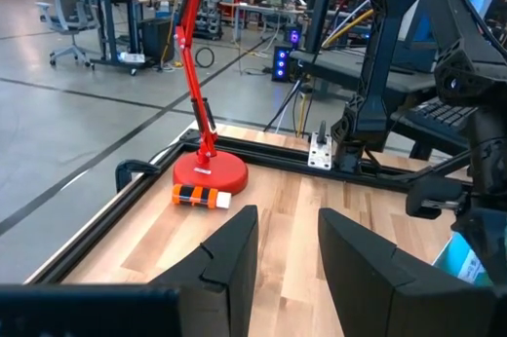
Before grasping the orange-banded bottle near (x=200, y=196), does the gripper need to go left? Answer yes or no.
yes
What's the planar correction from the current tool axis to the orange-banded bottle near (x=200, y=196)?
Left: 0.113 metres / down: 0.179 metres.
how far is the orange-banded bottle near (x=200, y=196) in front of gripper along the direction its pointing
Approx. 0.390 metres.
